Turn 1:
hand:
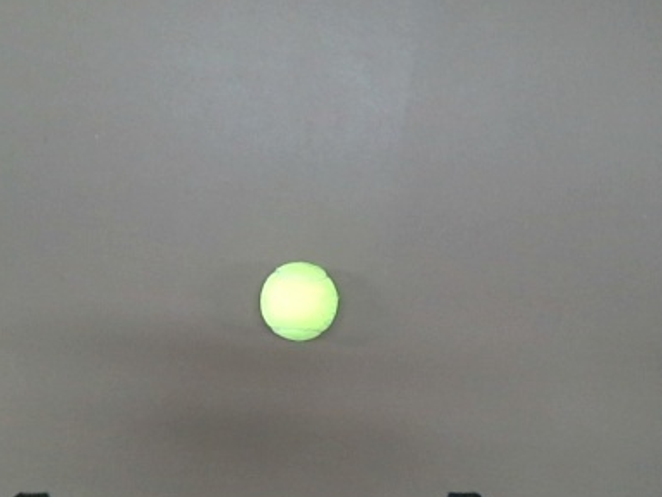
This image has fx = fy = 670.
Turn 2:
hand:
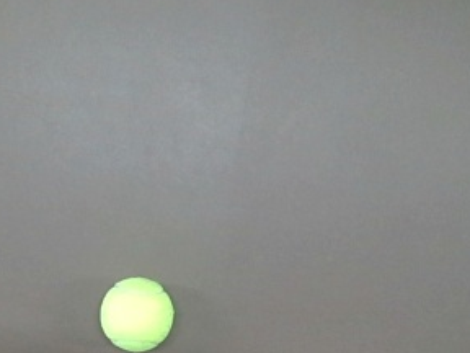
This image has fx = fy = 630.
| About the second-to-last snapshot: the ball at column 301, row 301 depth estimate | 0.548 m. |
